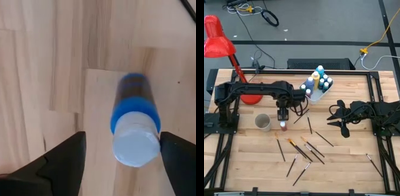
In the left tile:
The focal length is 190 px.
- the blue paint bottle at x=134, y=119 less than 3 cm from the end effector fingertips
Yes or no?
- Yes
